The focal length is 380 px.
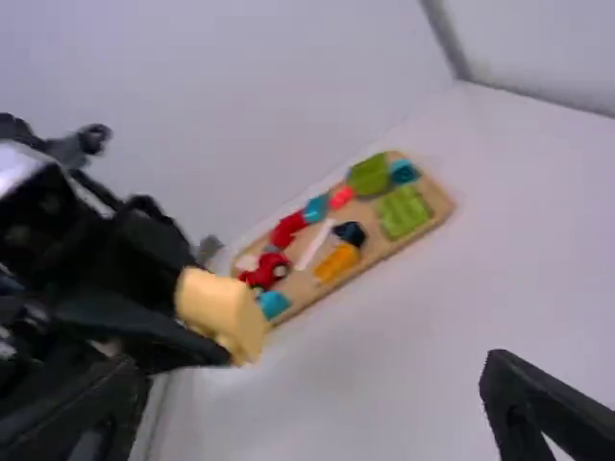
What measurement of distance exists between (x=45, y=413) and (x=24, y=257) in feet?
0.43

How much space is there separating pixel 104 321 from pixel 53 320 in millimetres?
25

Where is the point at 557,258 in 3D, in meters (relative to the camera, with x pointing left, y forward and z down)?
(-0.225, 0.337, 0.022)

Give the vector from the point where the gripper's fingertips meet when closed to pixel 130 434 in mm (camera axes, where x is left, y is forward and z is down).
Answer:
(44, -4, 14)

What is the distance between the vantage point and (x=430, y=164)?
1.940 ft

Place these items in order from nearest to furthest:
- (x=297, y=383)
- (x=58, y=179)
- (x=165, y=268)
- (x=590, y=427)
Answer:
(x=590, y=427) → (x=58, y=179) → (x=165, y=268) → (x=297, y=383)

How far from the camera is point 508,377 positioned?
8.2 cm

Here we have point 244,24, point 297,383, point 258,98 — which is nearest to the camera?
point 297,383

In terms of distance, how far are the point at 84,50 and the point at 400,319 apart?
696 millimetres

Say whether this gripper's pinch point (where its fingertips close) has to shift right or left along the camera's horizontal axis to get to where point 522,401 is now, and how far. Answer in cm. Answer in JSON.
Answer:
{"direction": "right", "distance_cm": 4.3}

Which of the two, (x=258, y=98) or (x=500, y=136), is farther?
(x=258, y=98)

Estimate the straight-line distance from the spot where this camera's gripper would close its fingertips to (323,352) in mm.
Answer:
348

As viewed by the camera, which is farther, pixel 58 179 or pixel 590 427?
pixel 58 179

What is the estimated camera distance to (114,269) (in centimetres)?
19.5

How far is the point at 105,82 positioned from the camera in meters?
0.69

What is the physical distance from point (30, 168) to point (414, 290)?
362 mm

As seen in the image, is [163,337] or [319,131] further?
[319,131]

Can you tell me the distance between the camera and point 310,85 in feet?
2.43

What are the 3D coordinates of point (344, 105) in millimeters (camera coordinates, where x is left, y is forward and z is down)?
(-73, 768, -265)

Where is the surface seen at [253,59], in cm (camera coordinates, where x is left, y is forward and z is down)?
(10.4, 70.5, -33.1)

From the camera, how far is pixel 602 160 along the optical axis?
15.38 inches

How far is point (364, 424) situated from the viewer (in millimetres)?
332

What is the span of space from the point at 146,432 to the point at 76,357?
350 millimetres

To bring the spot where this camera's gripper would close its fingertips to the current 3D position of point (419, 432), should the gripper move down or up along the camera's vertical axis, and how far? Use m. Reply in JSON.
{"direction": "down", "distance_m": 0.123}

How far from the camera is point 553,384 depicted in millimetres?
71

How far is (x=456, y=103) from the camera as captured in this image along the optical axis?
2.295ft

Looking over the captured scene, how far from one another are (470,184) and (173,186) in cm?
58.2
